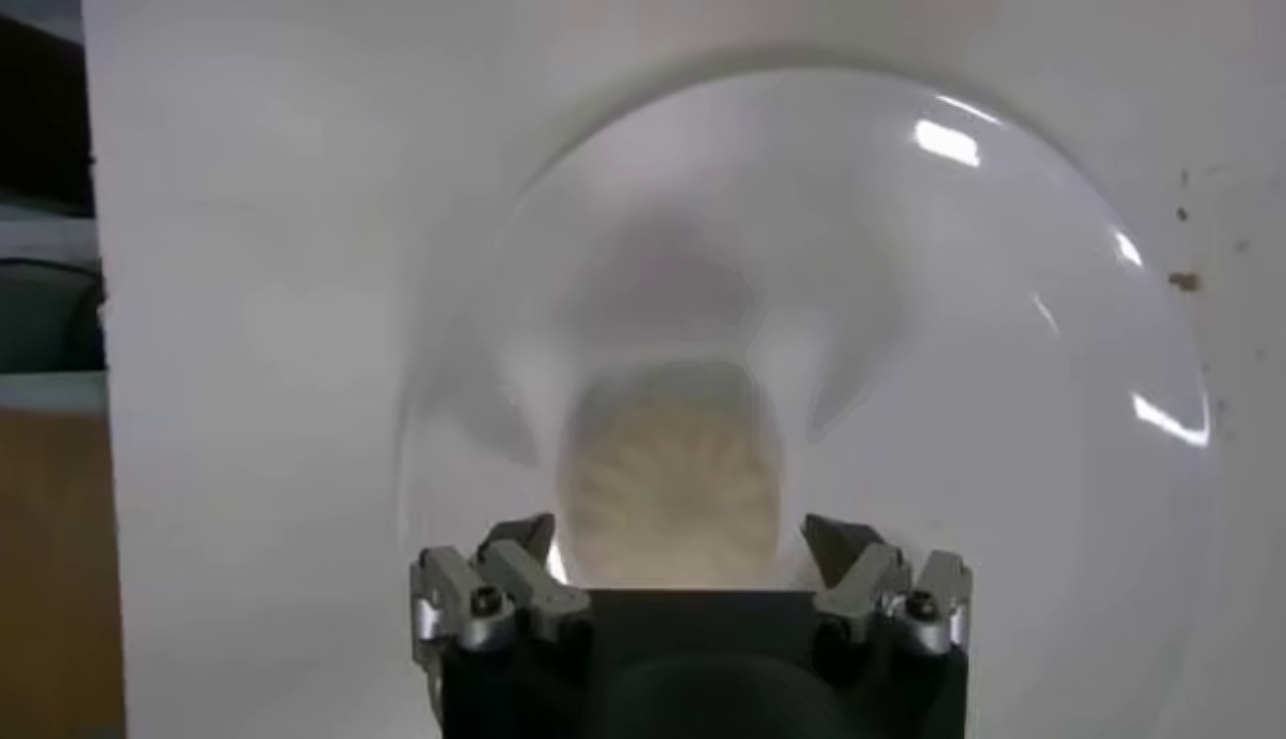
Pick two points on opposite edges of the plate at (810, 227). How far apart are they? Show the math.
True span ≈ 31.7 cm
Edges: (492, 259), (1215, 497)
Apparent span = √((1215 − 492)² + (497 − 259)²) = 761 px
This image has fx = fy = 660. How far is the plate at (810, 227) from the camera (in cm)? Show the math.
Depth = focal length × true span ÷ apparent span = 660 × 31.7 ÷ 761 = 27.5 cm
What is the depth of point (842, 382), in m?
0.265
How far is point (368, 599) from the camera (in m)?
0.252
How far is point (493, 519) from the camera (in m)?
0.249
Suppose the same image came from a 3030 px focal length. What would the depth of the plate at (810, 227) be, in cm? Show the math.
Depth = focal length × true span ÷ apparent span = 3030 × 31.7 ÷ 761 = 126.2 cm
